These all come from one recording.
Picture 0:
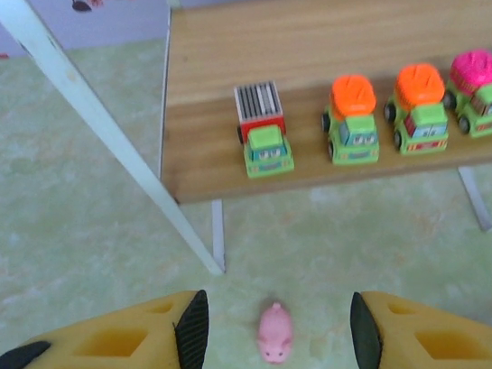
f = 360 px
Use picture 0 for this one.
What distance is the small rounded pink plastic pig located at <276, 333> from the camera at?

31 centimeters

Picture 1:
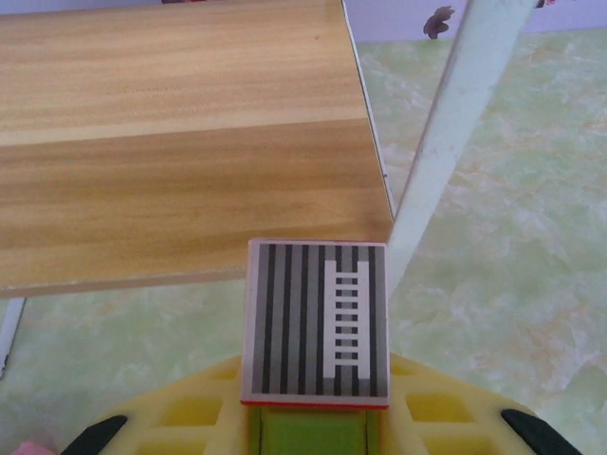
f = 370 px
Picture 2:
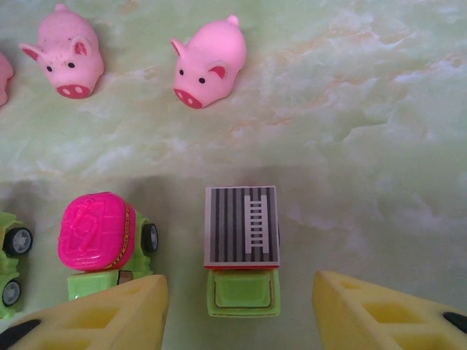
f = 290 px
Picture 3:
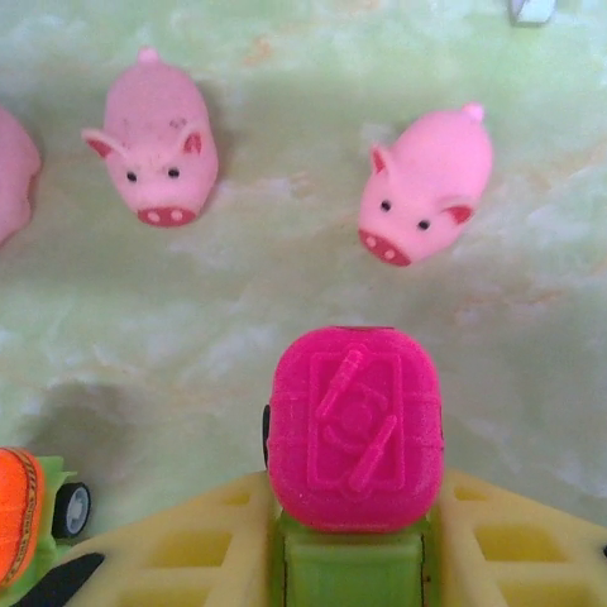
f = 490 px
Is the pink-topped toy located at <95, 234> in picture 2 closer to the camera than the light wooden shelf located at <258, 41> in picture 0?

yes

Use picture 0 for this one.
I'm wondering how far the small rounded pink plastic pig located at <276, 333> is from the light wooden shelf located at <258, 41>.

25 centimeters

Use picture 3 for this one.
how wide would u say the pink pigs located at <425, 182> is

3 centimeters

